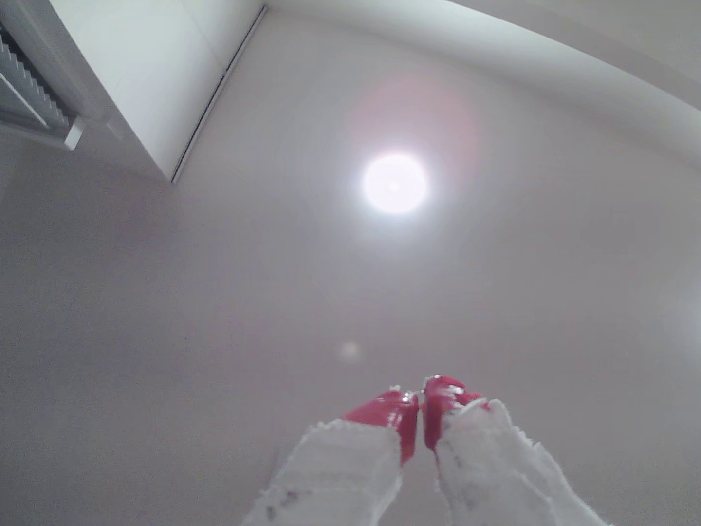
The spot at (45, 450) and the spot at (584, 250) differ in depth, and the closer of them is the spot at (45, 450).
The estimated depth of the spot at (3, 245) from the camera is 350 mm.
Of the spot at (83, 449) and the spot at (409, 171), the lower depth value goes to the spot at (83, 449).
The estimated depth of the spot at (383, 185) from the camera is 376 mm.
